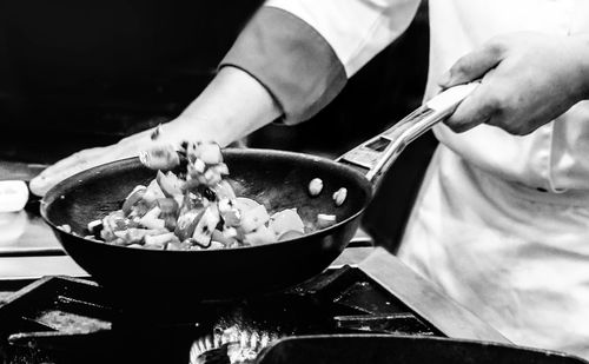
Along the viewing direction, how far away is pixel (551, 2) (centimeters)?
The depth is 127.7 centimeters.
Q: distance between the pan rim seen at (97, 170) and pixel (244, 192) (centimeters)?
My estimate is 13.7 centimeters.
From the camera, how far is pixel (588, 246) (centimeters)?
The camera is 126.4 centimeters from pixel (588, 246).
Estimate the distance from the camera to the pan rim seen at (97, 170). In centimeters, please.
Roughly 103.7 centimeters from the viewpoint.
